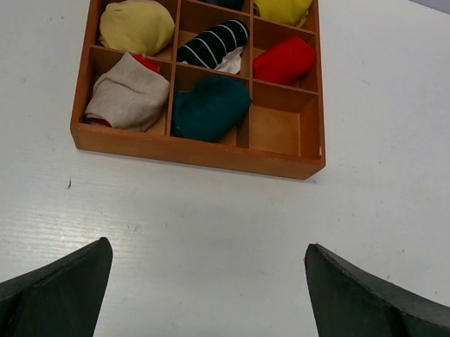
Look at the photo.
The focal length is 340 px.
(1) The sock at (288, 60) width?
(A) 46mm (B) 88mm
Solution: (A)
